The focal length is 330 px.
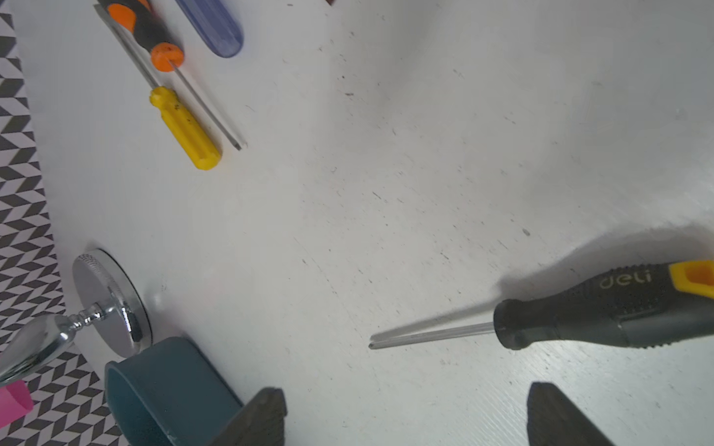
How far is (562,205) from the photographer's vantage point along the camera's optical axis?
0.132 metres

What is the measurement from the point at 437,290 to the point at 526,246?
55 millimetres

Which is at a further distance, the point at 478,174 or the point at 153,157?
the point at 153,157

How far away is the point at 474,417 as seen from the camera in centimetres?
20.1

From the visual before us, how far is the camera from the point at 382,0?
0.475 ft

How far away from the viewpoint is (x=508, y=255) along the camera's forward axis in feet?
0.503

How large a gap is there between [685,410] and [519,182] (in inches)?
4.53

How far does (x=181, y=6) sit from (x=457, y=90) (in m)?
0.167

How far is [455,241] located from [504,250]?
0.024m

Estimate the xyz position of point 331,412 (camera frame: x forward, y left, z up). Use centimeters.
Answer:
(28.9, 2.0, -15.0)

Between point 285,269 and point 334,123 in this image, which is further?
point 285,269

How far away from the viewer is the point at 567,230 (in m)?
0.134

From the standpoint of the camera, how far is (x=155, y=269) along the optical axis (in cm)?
39.1

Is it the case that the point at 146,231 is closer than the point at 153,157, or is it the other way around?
the point at 153,157

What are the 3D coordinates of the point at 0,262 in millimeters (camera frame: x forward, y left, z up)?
(575, 562, -56)

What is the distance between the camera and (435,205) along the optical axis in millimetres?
165

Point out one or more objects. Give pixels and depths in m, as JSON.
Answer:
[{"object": "counter", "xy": [450, 115], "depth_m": 0.145}]

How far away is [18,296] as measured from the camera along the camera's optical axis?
0.635 metres
